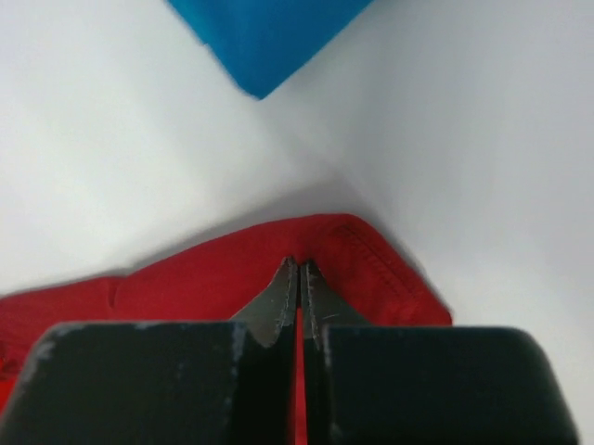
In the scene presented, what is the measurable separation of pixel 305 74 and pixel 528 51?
88mm

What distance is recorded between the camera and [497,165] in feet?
0.495

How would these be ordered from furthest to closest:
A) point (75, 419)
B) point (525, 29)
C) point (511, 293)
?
point (511, 293) → point (525, 29) → point (75, 419)

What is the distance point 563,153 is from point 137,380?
16.4cm

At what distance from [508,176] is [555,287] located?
0.061 meters

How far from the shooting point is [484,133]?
14.7cm

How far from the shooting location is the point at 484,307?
185 millimetres

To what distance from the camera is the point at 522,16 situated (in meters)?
0.126

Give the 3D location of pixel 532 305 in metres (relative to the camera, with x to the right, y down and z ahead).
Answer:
(0.111, 0.042, 0.175)

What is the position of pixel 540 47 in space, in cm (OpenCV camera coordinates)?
(8.3, -6.2, 12.8)

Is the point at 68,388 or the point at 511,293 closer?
the point at 68,388

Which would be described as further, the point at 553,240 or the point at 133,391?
the point at 553,240

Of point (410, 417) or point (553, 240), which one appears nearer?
point (410, 417)

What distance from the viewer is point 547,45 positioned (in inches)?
5.00

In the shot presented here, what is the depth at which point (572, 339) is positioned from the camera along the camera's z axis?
17.6cm

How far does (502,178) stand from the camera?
0.500 feet

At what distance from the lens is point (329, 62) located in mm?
157

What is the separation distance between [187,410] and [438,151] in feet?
0.489

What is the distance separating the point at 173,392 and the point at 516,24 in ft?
0.507

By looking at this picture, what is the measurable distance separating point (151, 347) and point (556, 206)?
16.7 cm

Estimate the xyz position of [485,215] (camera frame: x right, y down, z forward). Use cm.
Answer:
(8.1, -0.2, 16.2)

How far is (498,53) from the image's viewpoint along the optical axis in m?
0.133

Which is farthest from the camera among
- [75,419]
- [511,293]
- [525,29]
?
[511,293]
